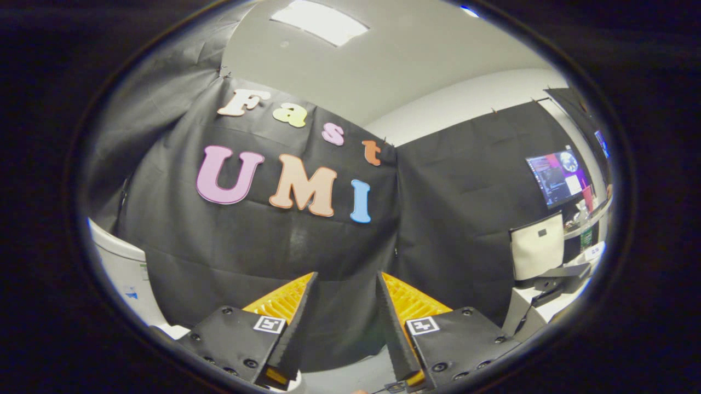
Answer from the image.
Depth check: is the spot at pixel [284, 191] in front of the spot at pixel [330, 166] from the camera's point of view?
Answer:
yes
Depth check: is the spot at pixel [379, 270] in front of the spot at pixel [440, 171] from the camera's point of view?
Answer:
yes
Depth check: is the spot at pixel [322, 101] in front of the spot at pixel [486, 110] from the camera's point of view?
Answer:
no
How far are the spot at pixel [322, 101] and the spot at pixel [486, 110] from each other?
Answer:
~200.8 cm
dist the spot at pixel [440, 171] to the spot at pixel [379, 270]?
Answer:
~97.5 cm
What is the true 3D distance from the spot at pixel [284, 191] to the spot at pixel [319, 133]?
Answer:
~55.6 cm
